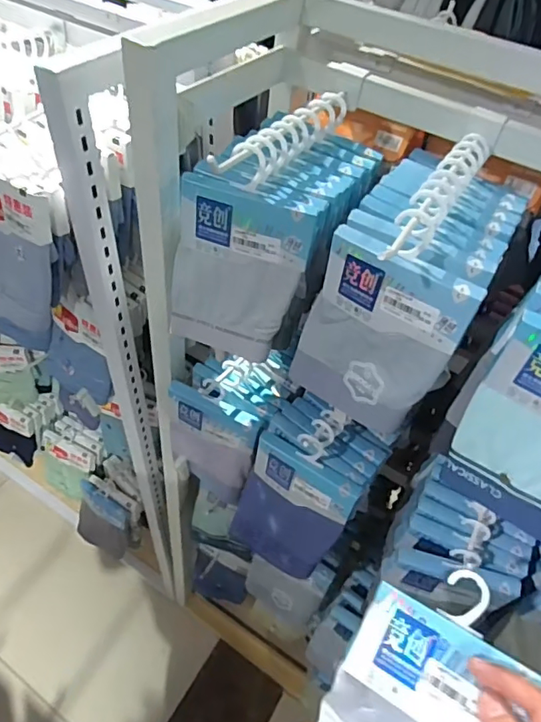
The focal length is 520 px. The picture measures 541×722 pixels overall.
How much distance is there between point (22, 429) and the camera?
1.27 meters

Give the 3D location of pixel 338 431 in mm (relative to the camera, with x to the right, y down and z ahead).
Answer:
(77, 79, 590)

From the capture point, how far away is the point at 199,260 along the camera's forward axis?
478mm

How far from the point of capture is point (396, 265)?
15.32 inches

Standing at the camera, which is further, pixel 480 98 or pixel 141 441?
pixel 141 441

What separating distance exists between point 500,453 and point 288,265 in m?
0.23

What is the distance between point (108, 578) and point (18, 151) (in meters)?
1.37

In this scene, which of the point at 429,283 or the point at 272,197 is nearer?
the point at 429,283

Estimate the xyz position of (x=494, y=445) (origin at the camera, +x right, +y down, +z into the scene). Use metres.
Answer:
(0.178, 0.066, 0.416)

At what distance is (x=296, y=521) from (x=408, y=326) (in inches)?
12.76

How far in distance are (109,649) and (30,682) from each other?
0.680 ft

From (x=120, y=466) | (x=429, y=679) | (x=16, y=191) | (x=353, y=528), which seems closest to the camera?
(x=429, y=679)

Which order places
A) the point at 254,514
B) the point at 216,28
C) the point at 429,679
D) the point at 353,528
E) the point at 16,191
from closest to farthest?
1. the point at 429,679
2. the point at 216,28
3. the point at 16,191
4. the point at 254,514
5. the point at 353,528

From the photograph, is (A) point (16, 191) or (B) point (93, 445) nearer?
(A) point (16, 191)

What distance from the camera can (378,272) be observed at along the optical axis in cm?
40.1

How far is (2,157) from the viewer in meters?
0.54

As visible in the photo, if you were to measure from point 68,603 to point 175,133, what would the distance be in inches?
59.73

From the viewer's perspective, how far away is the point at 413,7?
4.924 ft

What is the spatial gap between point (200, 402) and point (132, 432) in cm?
25.0

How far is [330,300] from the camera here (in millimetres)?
450

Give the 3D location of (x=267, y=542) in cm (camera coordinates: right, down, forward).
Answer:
(-0.4, 22.6, 65.5)

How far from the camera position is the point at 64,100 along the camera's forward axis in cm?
43.7

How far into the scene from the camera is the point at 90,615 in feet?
4.98
